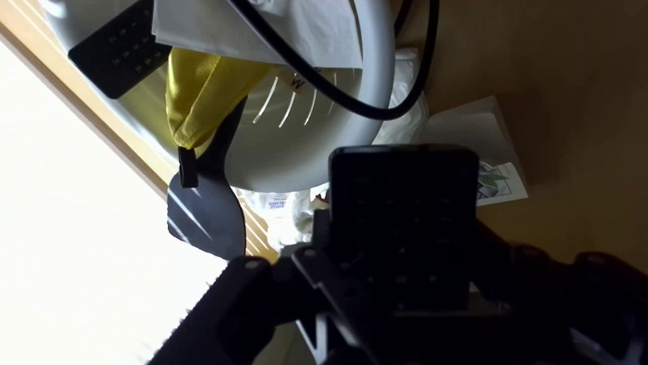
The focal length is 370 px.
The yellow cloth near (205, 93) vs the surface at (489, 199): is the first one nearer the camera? Yes
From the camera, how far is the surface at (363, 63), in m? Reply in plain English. The range from the camera to the surface at (363, 63) is 0.230 m.
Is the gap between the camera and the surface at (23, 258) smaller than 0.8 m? Yes
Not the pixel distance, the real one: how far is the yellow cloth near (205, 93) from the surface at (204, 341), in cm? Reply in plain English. The distance of the yellow cloth near (205, 93) from the surface at (204, 341) is about 25.2 cm.
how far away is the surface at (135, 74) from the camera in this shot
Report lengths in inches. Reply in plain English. The camera is separated from the surface at (135, 74) by 11.9 in.
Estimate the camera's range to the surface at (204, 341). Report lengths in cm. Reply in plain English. Seen from the camera, the surface at (204, 341) lies at a depth of 8.5 cm.
